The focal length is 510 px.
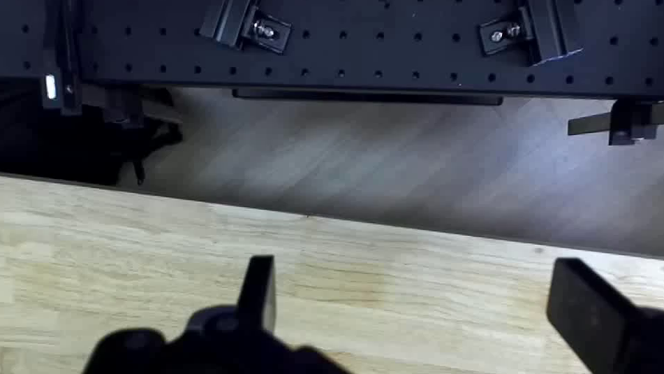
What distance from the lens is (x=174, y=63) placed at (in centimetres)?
42.5

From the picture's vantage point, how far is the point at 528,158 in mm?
1271

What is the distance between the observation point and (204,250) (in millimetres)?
528

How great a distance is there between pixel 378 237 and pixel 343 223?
0.04 meters

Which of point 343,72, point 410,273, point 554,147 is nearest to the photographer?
point 343,72

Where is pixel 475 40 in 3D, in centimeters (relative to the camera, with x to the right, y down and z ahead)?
(11.2, -11.4, 41.1)

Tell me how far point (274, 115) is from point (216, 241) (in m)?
0.81

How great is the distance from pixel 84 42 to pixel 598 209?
3.990ft

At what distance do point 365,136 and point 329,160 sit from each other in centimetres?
10.8

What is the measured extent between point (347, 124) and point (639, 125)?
0.85m

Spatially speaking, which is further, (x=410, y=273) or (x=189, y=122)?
(x=189, y=122)

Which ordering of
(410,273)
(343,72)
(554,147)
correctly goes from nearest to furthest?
(343,72)
(410,273)
(554,147)

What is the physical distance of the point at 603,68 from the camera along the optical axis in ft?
1.37

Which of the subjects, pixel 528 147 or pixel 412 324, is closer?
pixel 412 324

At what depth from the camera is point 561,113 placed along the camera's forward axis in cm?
125.6

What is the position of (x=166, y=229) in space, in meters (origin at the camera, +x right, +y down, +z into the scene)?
(-0.173, 0.045, 0.528)

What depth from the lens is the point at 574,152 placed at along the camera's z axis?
126.3 cm

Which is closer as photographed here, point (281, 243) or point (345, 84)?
point (345, 84)

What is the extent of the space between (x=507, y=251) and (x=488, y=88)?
0.582 feet

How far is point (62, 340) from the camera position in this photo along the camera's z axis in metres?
0.55

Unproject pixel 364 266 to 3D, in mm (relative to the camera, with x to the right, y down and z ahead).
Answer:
(33, 82, 520)

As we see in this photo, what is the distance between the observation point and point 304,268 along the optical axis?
1.717ft

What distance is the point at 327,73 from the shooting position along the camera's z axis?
420 mm
